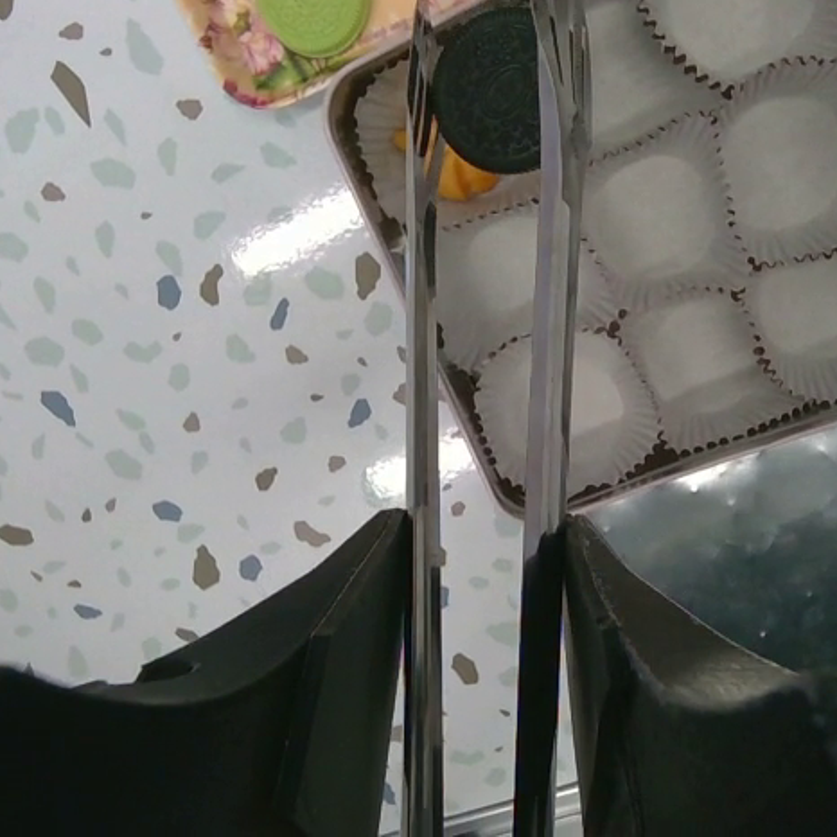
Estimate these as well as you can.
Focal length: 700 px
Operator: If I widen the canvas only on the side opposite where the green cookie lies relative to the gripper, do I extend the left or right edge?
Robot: Right.
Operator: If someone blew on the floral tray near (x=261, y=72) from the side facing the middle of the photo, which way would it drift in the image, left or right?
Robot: Left.
